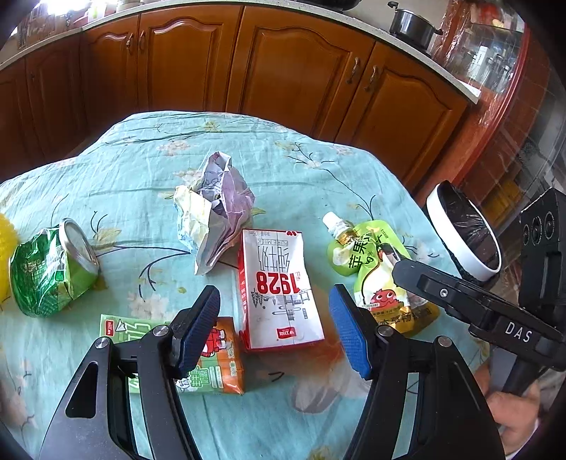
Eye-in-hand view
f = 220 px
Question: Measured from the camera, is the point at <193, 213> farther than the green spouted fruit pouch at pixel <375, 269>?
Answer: no

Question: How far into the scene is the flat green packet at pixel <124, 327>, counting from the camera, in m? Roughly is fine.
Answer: 0.10

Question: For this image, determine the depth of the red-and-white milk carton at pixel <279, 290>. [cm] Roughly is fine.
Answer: 14

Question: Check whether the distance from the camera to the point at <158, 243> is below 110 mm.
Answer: no

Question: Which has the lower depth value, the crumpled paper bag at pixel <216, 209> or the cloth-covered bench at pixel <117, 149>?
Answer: crumpled paper bag

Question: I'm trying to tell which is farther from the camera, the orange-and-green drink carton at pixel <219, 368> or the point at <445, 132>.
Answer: point at <445, 132>

